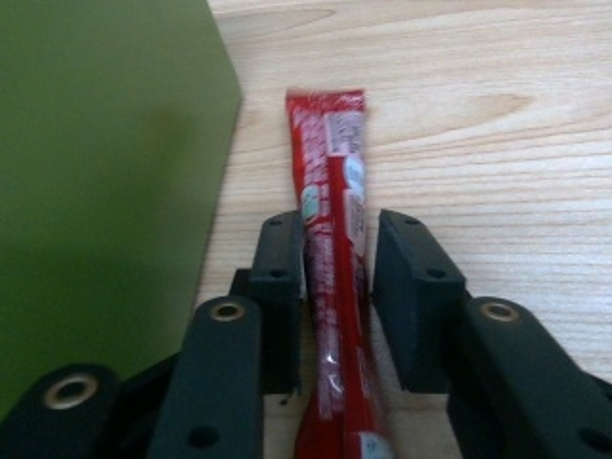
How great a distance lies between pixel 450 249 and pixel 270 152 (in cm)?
7.0

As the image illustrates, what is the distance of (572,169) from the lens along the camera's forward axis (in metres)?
0.121

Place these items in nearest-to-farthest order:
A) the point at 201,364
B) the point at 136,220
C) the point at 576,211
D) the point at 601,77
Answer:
the point at 201,364 → the point at 136,220 → the point at 576,211 → the point at 601,77

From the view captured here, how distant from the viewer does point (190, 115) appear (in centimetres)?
11.9

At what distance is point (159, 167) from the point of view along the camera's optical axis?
4.02 inches

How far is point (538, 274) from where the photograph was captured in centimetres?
10.7

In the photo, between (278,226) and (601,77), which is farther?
(601,77)

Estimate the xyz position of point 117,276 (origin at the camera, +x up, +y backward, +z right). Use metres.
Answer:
(-0.010, -0.085, -0.039)

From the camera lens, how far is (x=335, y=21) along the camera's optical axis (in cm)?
18.0

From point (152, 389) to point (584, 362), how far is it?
92 mm

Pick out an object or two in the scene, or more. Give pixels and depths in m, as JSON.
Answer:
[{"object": "box wall", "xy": [35, 192], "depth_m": 0.065}]

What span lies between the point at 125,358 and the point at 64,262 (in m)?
0.027

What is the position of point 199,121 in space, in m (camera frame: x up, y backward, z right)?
(0.033, -0.125, -0.032)

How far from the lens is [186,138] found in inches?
4.57

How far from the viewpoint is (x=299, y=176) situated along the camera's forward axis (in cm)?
10.7

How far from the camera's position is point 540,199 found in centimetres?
11.8

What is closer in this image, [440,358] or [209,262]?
[440,358]

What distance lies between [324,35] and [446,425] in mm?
154
